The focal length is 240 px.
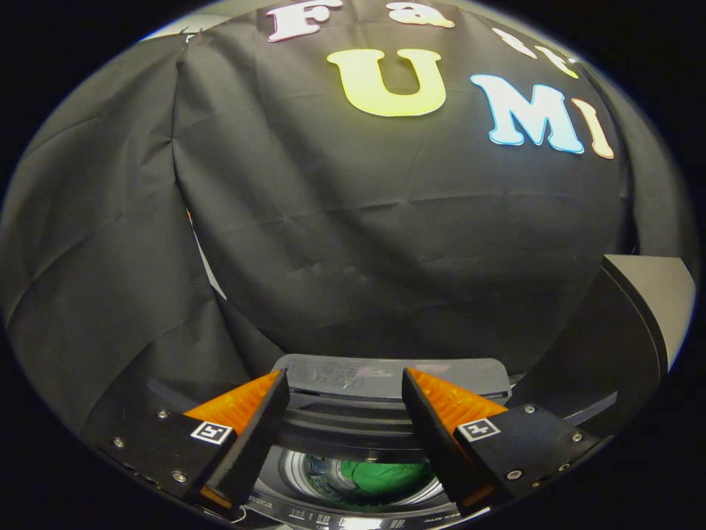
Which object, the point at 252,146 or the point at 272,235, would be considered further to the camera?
the point at 272,235

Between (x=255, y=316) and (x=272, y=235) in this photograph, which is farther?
(x=255, y=316)

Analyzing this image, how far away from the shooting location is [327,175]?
589 mm

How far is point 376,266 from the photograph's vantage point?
2.355ft

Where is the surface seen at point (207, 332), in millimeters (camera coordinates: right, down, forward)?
(-422, 219, 579)

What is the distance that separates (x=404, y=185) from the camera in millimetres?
604

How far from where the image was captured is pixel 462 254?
0.682 meters

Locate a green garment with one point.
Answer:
(379,477)

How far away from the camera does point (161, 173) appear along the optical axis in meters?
0.435

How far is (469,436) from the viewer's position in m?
0.057

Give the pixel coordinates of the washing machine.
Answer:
(357, 413)

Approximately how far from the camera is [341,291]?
2.439ft

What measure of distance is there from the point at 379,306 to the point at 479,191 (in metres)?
0.517

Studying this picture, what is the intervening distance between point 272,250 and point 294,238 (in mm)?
76

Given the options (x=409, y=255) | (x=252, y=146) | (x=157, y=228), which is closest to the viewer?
(x=157, y=228)

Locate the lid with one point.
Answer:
(636, 323)

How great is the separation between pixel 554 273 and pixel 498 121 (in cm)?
61.9

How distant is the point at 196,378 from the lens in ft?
1.755

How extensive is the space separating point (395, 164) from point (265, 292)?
0.565m

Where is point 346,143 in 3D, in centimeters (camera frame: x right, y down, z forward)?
(-1.5, -36.4, 55.4)
